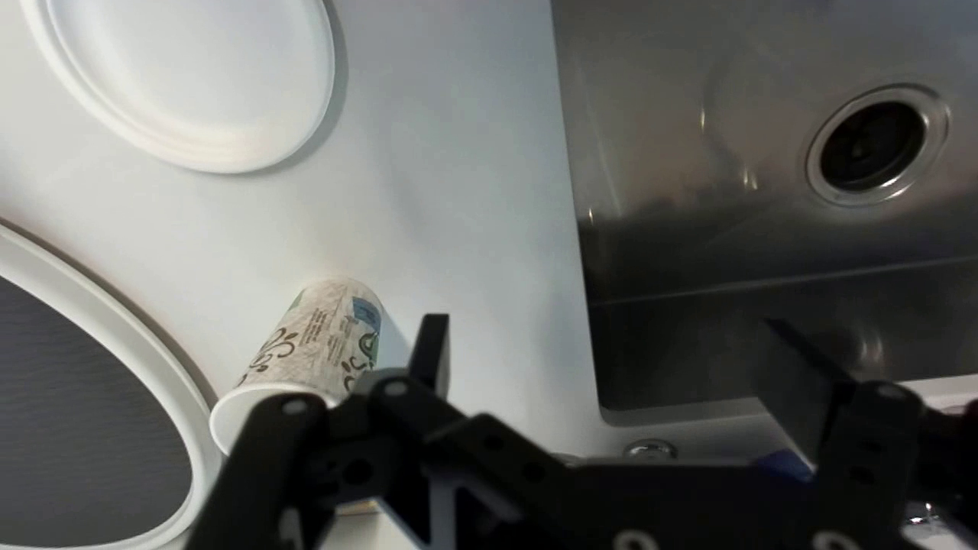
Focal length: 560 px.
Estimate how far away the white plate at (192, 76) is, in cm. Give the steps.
Real size ≈ 15.1 cm
Edge pixels: (64, 87), (333, 87)
Size in pixels = 333 - 64 = 269 px
Depth = focal length · real size / size in pixels = 560 · 15.1 / 269 = 31.4 cm
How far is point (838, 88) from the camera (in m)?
0.478
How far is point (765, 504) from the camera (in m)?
0.087
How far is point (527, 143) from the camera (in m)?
0.328
